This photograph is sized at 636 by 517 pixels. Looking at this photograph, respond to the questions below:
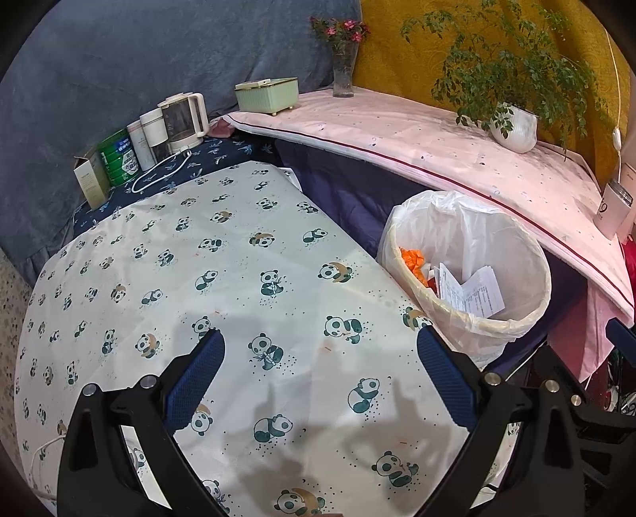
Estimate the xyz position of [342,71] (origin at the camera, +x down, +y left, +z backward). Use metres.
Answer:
(-0.831, -0.104, -0.856)

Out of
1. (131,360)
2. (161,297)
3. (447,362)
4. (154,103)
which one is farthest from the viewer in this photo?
(154,103)

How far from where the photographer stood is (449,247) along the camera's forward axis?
0.387m

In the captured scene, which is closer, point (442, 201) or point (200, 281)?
point (200, 281)

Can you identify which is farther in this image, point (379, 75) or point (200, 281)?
point (379, 75)

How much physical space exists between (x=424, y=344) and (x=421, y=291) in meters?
0.138

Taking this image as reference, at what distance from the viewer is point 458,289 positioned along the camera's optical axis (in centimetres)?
38.1

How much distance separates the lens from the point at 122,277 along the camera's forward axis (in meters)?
0.279

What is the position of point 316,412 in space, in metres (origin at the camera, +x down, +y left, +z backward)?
(0.123, 0.002, -0.168)

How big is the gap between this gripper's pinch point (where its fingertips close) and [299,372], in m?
0.090

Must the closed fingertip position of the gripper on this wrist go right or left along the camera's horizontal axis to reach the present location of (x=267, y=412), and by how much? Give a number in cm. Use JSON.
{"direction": "left", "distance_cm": 4.2}

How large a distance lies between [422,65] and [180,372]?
1162mm

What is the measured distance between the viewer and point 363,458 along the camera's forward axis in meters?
0.137

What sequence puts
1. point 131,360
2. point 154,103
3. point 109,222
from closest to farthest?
point 131,360, point 109,222, point 154,103

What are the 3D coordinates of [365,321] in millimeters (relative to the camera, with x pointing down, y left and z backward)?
(60, -45, -224)

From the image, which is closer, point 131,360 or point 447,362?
point 447,362

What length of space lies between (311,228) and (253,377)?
0.204 m

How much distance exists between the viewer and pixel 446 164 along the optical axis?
0.362 metres

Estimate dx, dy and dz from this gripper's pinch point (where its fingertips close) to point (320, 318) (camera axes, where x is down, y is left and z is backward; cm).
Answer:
(2.3, -0.2, -9.7)

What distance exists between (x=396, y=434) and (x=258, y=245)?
0.265 m

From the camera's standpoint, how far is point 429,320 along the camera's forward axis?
0.738 feet

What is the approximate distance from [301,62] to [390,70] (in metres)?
0.414

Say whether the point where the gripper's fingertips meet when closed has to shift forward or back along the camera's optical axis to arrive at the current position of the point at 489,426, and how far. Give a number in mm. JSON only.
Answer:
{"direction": "back", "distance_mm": 88}

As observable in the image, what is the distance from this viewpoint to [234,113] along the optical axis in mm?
699

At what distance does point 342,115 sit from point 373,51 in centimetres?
55.7

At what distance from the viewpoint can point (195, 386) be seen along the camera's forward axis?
0.076 meters

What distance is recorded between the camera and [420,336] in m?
0.107
